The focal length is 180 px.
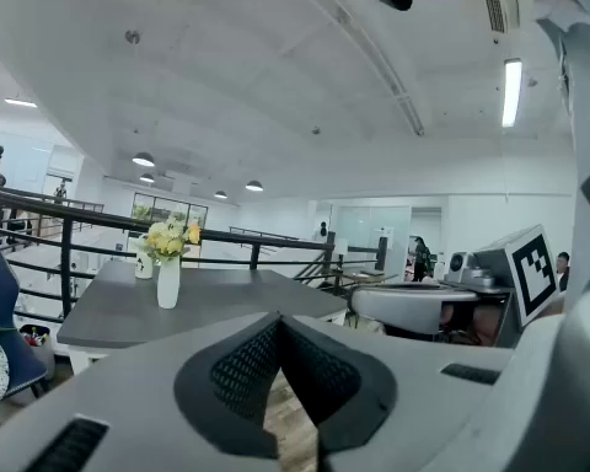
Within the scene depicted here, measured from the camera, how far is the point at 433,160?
2.90 metres

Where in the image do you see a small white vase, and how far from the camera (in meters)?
[170,283], 0.543 meters

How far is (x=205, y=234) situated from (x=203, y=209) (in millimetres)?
5298

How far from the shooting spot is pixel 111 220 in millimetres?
794

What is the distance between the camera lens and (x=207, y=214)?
5870 millimetres

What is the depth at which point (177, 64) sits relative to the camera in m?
1.86

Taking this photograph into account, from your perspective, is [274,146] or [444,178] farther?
[274,146]

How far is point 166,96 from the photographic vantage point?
251.0 cm

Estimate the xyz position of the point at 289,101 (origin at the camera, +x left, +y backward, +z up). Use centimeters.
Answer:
(6.8, -288.2, 245.7)

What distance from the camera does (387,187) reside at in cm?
349.0

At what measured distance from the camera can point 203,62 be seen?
1.91 m

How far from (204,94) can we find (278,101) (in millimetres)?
1418

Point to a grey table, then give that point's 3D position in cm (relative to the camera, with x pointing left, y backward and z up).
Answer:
(219, 304), at (30.0, -69.6, -28.1)

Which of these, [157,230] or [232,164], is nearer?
[157,230]

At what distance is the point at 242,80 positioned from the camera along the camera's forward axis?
2374 millimetres

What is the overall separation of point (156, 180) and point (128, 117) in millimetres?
2667

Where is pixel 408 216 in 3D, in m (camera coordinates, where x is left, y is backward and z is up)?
(-3.160, -4.744, 0.478)

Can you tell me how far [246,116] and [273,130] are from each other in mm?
742

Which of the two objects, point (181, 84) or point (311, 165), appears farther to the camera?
point (311, 165)

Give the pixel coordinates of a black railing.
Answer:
[36, 216]
